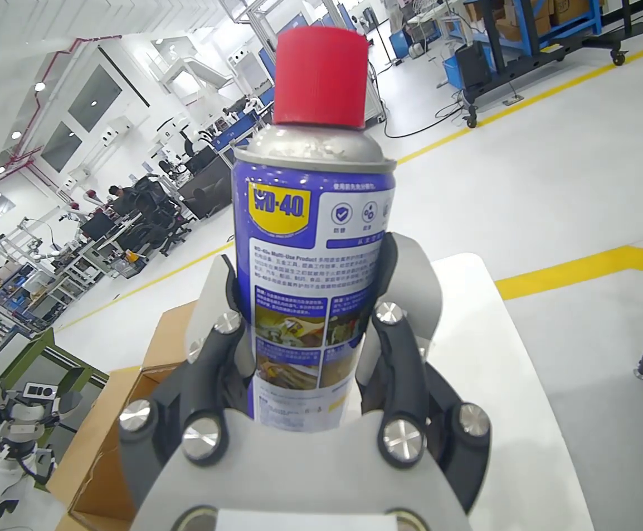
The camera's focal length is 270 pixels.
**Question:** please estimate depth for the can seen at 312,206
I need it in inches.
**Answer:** ~3.0 in

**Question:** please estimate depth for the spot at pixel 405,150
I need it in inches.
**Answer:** ~90.4 in

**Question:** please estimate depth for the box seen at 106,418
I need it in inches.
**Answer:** ~18.0 in

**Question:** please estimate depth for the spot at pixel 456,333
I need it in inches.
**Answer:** ~15.7 in

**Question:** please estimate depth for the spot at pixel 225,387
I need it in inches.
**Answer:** ~2.9 in

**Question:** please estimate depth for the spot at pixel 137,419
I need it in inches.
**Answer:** ~2.6 in

